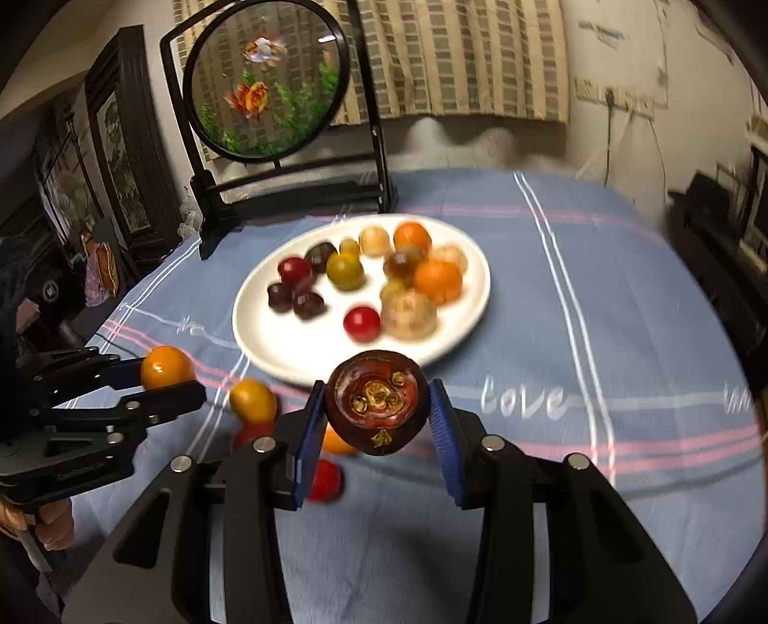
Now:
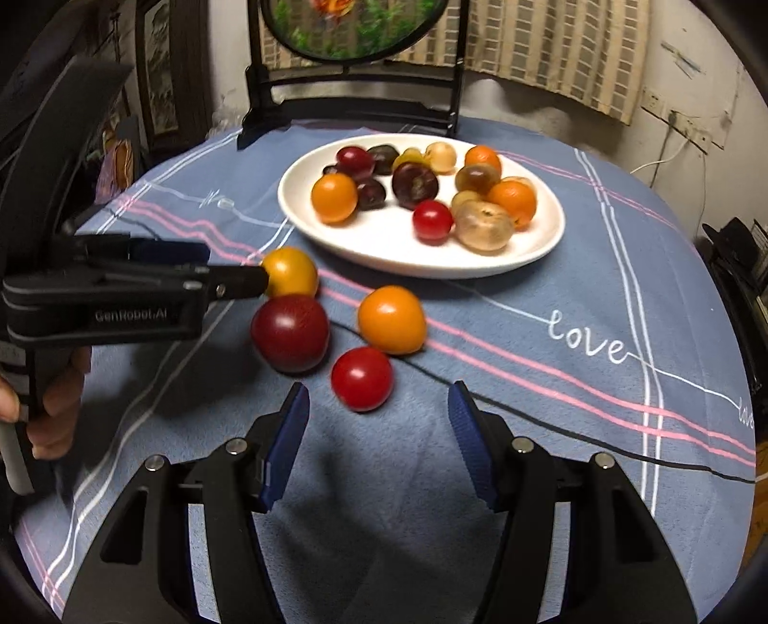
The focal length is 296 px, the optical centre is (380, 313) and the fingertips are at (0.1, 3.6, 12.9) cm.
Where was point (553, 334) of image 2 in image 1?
[485, 406]
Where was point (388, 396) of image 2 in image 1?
[338, 493]
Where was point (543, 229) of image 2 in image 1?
[472, 294]
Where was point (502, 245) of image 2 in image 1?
[428, 330]
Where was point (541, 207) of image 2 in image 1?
[471, 268]
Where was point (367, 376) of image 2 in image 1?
[323, 482]
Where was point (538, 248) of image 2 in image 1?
[467, 319]
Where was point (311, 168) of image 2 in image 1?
[259, 287]
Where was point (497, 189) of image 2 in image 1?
[421, 271]
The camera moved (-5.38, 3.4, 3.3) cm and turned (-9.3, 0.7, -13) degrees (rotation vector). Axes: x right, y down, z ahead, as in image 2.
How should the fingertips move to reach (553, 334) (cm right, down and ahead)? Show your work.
Same point in image 1: (485, 406)
Lens distortion: too large to triangulate
Estimated depth: about 17.0 cm
Right of the camera: about 11.4 cm
Down from the camera: about 1.4 cm
Offset = (right, down, depth) - fingertips = (11.4, 1.4, 17.0) - (0.1, 3.6, 12.9) = (11.3, -2.2, 4.1) cm
Would the fingertips close on that exact spot? no
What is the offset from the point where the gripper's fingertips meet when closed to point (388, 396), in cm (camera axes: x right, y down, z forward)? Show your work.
Same point in image 1: (338, 493)
Lens distortion: too large to triangulate
Estimated depth: about 13.9 cm
Right of the camera = (x - centre x) * depth / focal length = (388 - 380) * 13.9 / 296 = 0.4 cm
Down from the camera = (y - centre y) * depth / focal length = (396 - 313) * 13.9 / 296 = 3.9 cm
Offset = (right, down, depth) - fingertips = (0.4, 3.9, 13.9) - (0.1, 3.6, 12.9) = (0.3, 0.3, 1.0) cm
Would the fingertips close on that exact spot? maybe
